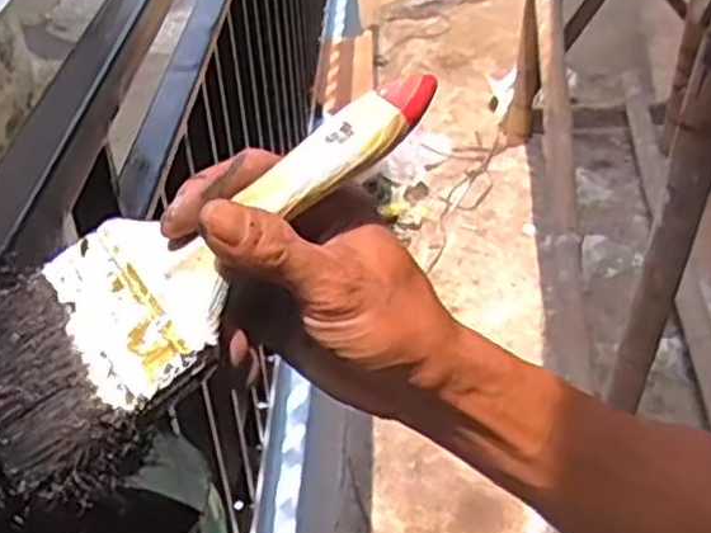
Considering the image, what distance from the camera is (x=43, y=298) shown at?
32.2 centimetres

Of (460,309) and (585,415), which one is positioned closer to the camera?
(585,415)

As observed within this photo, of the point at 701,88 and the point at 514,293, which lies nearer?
the point at 701,88

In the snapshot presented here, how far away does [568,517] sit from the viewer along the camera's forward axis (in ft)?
1.324

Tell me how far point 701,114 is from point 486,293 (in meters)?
1.135

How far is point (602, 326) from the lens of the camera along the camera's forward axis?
207.1cm

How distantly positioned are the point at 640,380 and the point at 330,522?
0.673m

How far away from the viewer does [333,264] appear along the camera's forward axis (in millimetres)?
312

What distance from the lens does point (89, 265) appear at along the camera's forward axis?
1.065 feet

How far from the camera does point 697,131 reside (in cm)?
120.9

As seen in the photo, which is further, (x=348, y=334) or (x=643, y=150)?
(x=643, y=150)

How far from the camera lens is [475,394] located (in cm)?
35.6

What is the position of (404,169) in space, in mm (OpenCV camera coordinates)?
(151, -301, 2602)

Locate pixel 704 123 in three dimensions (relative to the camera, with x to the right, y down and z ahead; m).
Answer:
(0.499, -0.204, 1.197)

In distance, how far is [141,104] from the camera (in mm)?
833

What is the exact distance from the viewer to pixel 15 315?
32.1 centimetres

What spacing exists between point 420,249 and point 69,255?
2098mm

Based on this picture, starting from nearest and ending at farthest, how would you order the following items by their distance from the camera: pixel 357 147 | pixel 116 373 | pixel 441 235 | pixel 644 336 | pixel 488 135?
pixel 116 373 < pixel 357 147 < pixel 644 336 < pixel 441 235 < pixel 488 135

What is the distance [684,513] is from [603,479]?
45 mm

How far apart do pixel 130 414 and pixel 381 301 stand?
10.2 cm

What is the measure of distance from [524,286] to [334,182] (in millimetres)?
1977

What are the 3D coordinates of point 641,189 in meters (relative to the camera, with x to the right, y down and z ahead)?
(0.888, -0.238, 2.598)

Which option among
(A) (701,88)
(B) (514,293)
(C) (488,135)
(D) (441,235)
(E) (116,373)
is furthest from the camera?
(C) (488,135)
